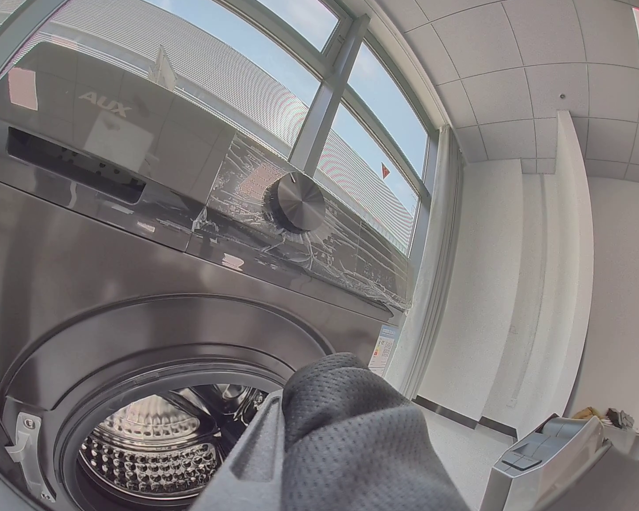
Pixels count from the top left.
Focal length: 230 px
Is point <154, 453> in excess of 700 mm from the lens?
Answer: Nope
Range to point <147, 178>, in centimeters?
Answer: About 12.8 cm
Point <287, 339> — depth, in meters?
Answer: About 0.239 m
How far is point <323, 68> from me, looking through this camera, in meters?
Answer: About 1.190 m
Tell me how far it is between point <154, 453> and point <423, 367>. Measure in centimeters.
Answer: About 227.8 cm
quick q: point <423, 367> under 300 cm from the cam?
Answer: Yep
